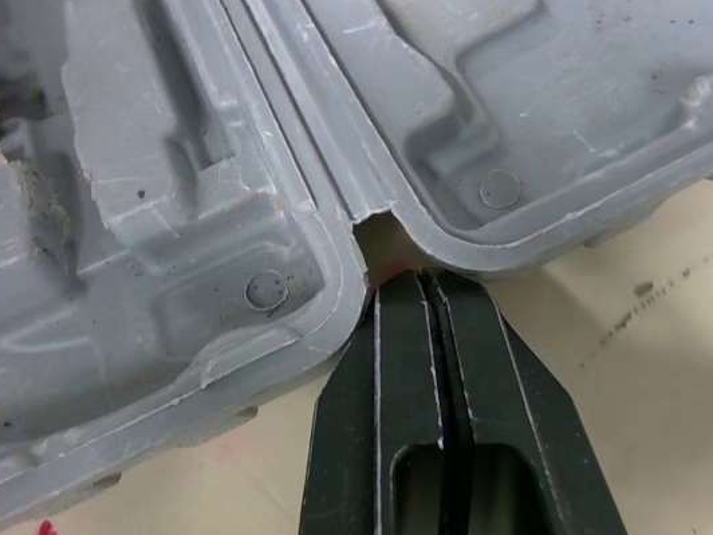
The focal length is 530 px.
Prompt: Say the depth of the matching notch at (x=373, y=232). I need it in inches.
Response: It's roughly 3.5 in from the lens.

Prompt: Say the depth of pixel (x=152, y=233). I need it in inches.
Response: It's roughly 4.1 in from the lens.

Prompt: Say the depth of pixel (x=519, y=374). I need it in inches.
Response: It's roughly 2.6 in from the lens.

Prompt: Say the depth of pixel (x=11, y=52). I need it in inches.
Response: It's roughly 5.3 in from the lens.

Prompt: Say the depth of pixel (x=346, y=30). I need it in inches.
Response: It's roughly 4.1 in from the lens.

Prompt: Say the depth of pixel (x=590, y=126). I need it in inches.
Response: It's roughly 4.0 in from the lens.

